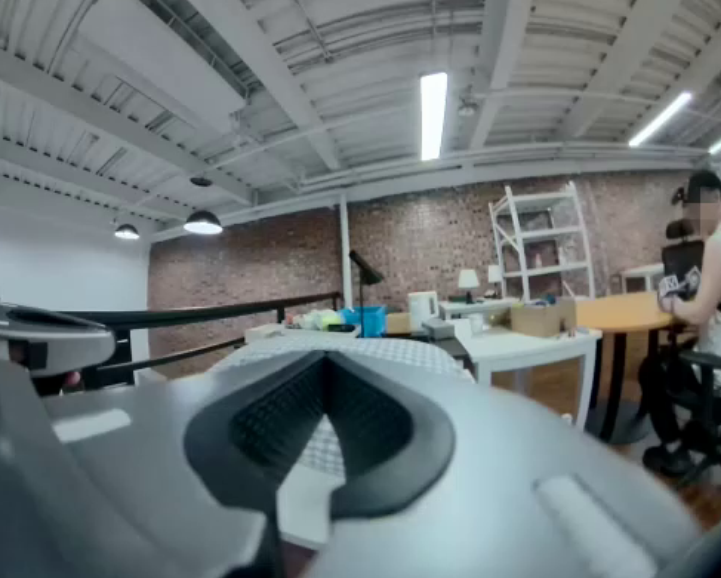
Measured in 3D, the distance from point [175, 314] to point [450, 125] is 3.35 m.
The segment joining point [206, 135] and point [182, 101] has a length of 0.99 m.
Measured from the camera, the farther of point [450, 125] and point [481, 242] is point [481, 242].
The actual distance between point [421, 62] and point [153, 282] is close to 7.25 m.
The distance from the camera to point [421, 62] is 1.39 m.
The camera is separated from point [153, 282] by 4.56 m.
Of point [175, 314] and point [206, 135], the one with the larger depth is point [206, 135].
